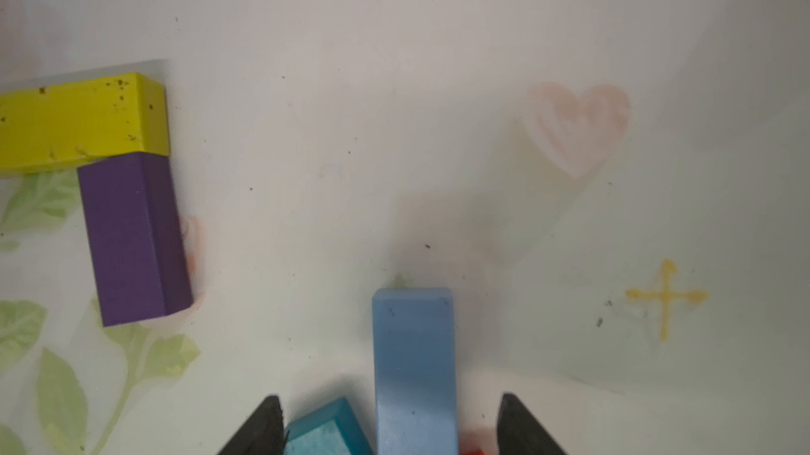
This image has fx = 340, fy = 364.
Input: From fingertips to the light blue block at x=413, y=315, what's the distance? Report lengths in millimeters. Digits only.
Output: 31
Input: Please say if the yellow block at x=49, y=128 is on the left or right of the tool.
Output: left
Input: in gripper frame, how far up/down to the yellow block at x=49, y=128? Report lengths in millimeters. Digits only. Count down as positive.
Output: -56
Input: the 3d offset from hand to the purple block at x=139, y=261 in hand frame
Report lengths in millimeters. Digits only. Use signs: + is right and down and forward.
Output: (-98, -14, +46)
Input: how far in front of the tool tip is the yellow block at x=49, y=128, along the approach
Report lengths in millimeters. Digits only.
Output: 71
